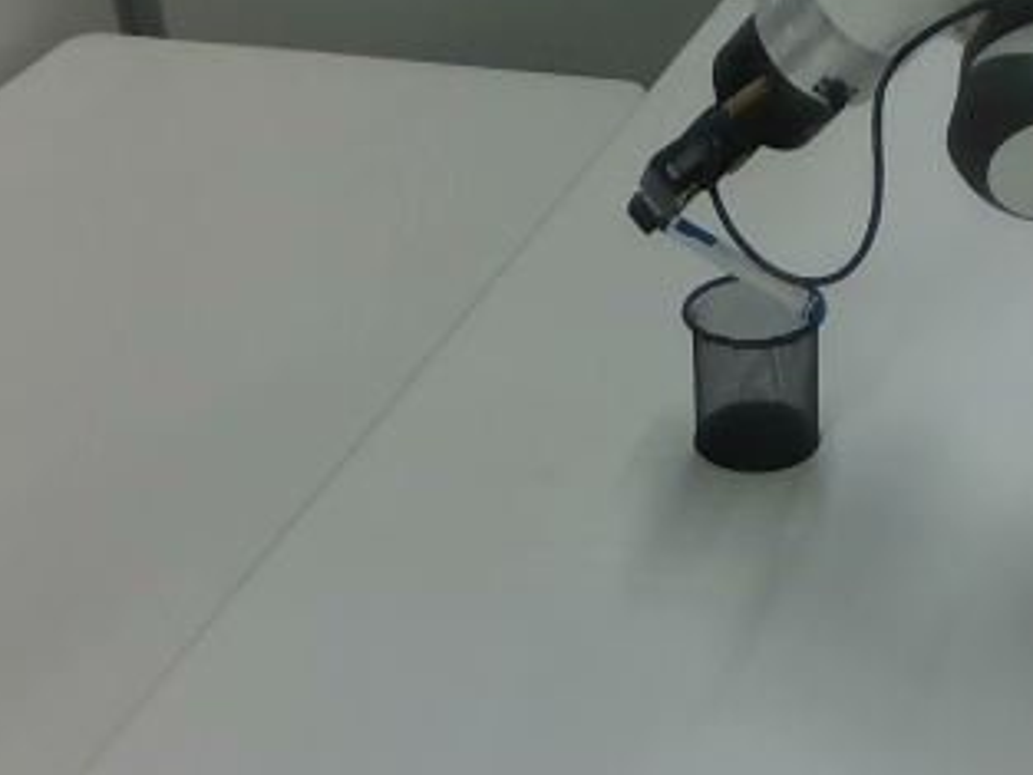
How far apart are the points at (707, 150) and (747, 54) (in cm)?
6.5
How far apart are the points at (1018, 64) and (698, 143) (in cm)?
22.0
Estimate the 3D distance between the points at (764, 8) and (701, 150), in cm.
9.5
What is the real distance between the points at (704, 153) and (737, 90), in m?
0.05
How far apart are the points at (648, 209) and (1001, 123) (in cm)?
29.2
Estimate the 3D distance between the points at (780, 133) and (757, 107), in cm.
2.2
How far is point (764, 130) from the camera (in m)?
1.14
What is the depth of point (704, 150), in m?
1.16
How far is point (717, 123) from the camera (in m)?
1.15
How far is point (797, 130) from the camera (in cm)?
113.4
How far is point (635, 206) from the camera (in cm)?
123.9
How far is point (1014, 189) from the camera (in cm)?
101.5
